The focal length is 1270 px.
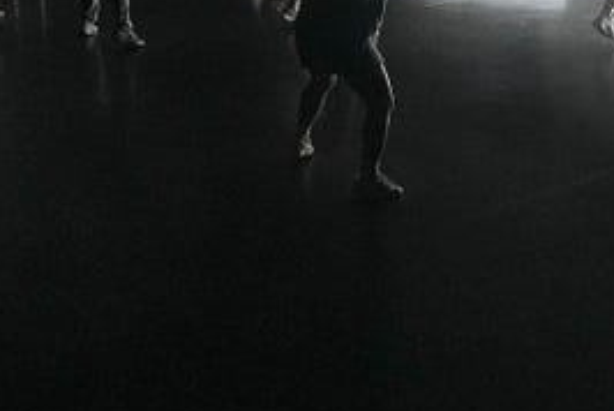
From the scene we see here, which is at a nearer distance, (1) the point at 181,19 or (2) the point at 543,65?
(2) the point at 543,65

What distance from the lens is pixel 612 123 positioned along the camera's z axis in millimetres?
7020

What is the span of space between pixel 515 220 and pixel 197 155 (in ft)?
6.36

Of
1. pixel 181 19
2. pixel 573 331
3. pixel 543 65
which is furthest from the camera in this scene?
pixel 181 19

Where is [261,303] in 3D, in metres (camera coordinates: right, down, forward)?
(-0.17, 0.38, 4.93)

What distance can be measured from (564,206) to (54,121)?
10.7 ft

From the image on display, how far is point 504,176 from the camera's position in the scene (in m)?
6.25

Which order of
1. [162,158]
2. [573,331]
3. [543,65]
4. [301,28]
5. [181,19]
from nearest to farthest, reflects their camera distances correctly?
[573,331], [301,28], [162,158], [543,65], [181,19]

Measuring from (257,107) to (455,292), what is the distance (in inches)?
121

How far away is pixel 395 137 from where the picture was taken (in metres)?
7.00

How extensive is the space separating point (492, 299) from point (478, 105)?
2923mm

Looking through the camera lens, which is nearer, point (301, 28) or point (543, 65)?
point (301, 28)

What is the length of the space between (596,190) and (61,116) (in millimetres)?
3336

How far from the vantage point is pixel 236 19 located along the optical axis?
10571 millimetres

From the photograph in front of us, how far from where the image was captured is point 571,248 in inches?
208

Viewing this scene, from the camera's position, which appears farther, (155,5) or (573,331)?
(155,5)

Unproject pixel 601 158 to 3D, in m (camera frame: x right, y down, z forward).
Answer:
(1.51, -0.24, 6.45)

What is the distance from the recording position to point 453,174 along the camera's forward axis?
6327mm

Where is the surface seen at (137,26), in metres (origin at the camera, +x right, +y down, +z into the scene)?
(-1.37, -1.45, 10.41)

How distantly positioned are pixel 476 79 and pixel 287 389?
4.36m

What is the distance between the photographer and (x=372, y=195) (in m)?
5.97

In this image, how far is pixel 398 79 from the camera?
8328 millimetres

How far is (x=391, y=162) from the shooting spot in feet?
21.5
